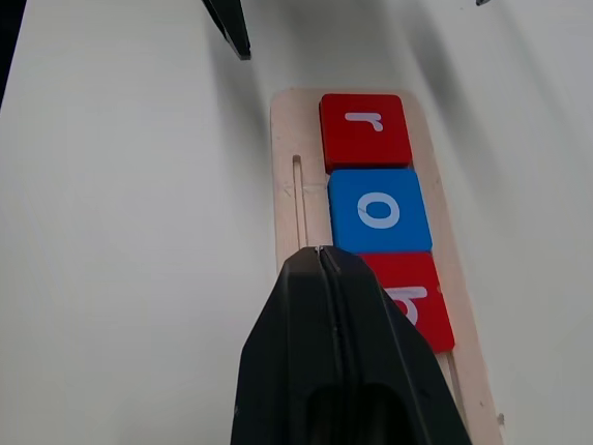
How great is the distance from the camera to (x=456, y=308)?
0.12m

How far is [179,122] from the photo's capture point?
144 millimetres

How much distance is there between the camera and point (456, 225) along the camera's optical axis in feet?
0.46

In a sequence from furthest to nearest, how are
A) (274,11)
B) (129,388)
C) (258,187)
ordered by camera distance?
(274,11)
(258,187)
(129,388)

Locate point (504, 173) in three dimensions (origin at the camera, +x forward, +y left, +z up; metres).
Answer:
(0.153, -0.076, 0.018)

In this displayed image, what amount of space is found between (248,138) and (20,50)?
0.320 feet

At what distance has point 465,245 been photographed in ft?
0.45

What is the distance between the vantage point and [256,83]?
6.07 inches

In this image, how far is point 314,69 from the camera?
6.29 inches

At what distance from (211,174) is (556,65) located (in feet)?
0.50

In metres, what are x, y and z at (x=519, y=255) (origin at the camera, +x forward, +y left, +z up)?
(0.139, -0.074, -0.011)

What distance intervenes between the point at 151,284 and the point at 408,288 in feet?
0.24

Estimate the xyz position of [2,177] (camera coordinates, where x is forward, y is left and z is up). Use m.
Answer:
(0.130, 0.098, 0.015)

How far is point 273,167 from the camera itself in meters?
0.13

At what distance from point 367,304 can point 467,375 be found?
0.07 m

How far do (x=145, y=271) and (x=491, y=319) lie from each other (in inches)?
4.24

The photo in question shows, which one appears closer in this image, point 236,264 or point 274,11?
point 236,264

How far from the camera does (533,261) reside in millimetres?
139

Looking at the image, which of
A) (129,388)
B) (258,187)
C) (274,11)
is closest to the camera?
(129,388)

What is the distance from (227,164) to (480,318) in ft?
0.31

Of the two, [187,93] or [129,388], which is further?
[187,93]

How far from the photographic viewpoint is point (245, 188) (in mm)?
136
